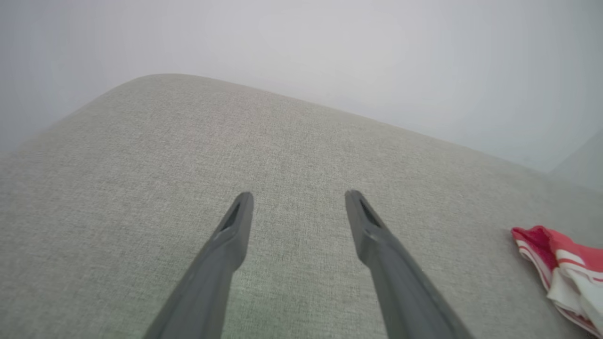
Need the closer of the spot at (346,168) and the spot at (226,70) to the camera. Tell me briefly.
The spot at (346,168) is in front.
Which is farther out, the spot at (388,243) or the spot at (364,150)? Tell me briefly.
The spot at (364,150), by depth.
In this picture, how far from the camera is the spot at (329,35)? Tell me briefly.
Roughly 43.9 centimeters from the viewpoint.
